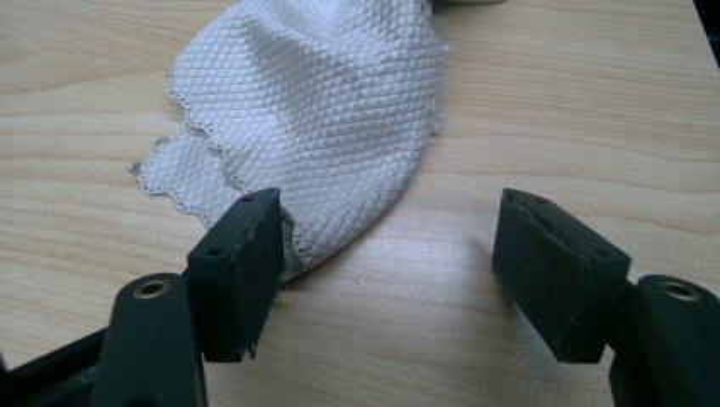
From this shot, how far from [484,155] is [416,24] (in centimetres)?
4.8

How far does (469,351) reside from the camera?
0.096 meters

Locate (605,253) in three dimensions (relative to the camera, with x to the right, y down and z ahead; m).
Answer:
(0.042, 0.009, 0.062)

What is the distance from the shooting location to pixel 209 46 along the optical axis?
13.2 cm

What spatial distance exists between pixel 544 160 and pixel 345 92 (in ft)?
0.234

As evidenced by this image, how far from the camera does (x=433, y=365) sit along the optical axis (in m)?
0.094

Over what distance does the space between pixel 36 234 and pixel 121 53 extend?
0.268 feet

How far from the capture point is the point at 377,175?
0.372 ft

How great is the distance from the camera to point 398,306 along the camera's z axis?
10.2cm

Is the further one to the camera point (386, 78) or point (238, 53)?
point (238, 53)

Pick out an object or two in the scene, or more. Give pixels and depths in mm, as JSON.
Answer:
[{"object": "white cloth", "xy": [315, 128], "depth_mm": 116}]

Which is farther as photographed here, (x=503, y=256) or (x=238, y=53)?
(x=238, y=53)

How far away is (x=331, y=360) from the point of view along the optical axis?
9.5 centimetres

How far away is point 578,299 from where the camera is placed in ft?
0.208

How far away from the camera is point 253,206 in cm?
8.1

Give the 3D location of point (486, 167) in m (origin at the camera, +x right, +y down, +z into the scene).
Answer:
(0.043, -0.012, 0.124)

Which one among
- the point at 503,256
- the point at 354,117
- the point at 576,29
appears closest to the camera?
the point at 503,256
